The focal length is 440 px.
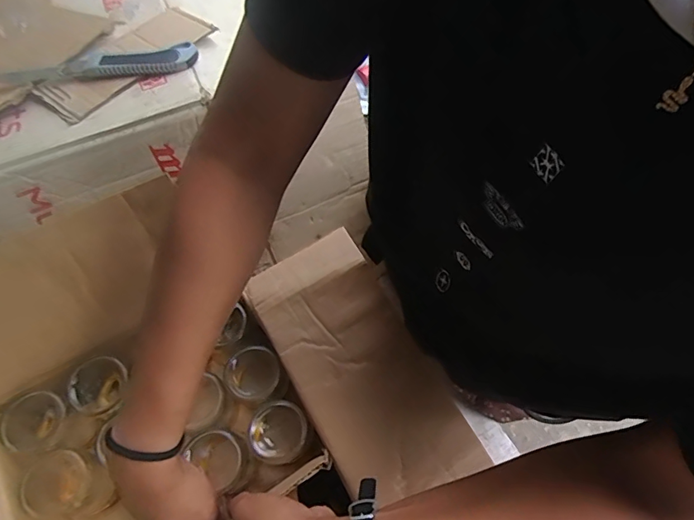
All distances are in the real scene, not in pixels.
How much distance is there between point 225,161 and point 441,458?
1.073 ft

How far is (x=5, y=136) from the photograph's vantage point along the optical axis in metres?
0.513

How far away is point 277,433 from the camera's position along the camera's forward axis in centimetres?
43.0

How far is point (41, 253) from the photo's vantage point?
0.405 metres

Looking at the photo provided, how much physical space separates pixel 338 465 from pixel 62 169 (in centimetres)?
41.8

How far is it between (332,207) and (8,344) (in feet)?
1.231

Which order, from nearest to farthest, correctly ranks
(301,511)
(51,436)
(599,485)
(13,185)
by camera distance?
(599,485) → (301,511) → (51,436) → (13,185)

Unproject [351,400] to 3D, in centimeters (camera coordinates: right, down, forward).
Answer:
(0.6, 13.8, 43.5)

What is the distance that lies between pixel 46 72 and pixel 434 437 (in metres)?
0.574

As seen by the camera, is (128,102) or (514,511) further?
(128,102)

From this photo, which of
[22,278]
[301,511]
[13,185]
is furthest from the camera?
[13,185]

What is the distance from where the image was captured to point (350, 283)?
1.563 feet

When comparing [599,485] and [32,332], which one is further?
[32,332]

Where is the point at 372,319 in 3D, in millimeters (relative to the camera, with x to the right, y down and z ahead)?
(28, 63, 466)

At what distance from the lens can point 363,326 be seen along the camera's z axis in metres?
0.464

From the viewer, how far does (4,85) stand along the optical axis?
1.708ft

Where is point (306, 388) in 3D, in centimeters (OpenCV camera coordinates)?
(-3.8, 12.8, 44.3)

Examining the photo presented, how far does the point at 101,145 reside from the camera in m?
0.497

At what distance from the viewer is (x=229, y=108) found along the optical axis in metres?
0.303

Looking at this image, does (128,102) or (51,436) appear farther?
(128,102)

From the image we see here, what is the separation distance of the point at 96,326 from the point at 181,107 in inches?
9.68

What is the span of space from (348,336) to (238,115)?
0.249 m

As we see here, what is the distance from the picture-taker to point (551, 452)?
32.2cm
